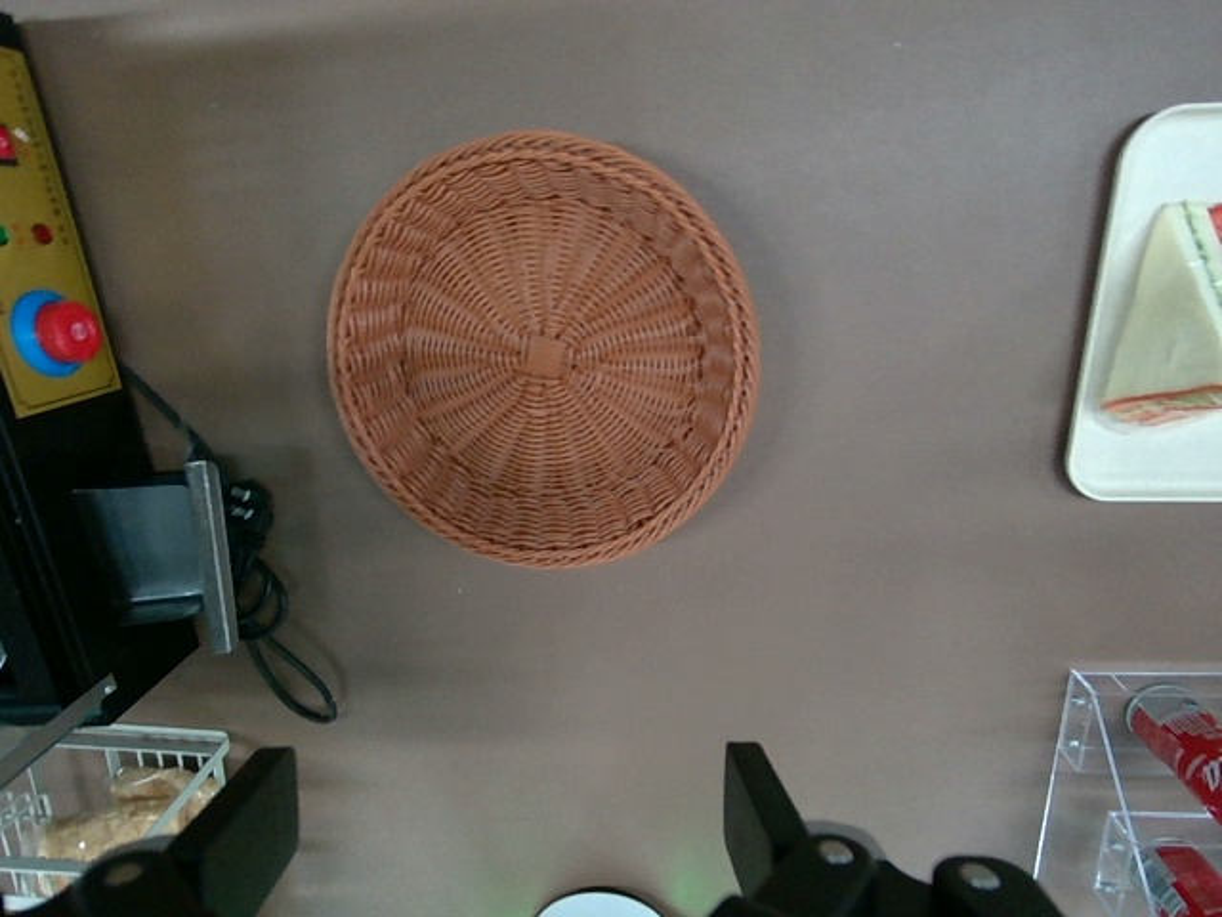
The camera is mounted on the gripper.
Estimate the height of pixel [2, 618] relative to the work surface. approx. 5.6 inches
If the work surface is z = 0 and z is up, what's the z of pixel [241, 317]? approx. 0.0 inches
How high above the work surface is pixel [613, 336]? approx. 0.6 inches
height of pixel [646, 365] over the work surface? approx. 0.6 inches
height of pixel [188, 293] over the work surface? approx. 0.0 inches
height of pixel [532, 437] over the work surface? approx. 0.7 inches
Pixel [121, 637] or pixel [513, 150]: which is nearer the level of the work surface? pixel [513, 150]
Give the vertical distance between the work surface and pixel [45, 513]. approx. 4.4 inches
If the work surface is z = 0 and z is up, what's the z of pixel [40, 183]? approx. 1.3 inches
